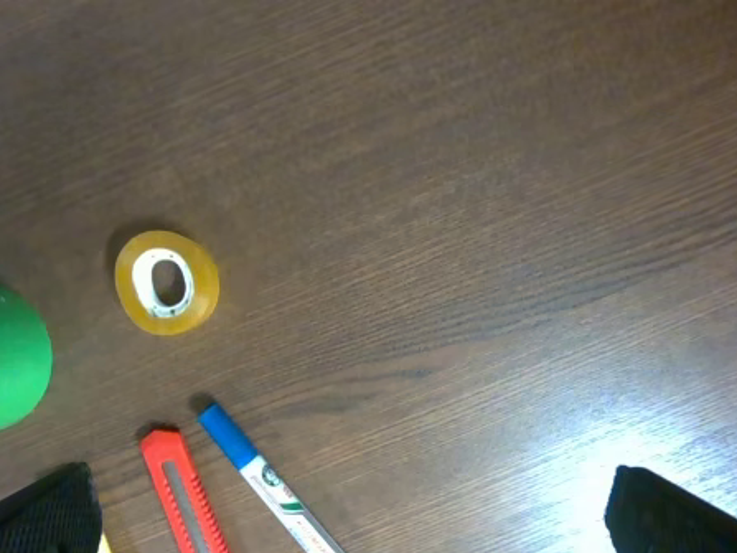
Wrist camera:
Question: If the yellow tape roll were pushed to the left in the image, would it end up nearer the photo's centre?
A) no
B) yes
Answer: A)

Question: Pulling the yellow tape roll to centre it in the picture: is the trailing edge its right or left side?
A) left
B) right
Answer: A)

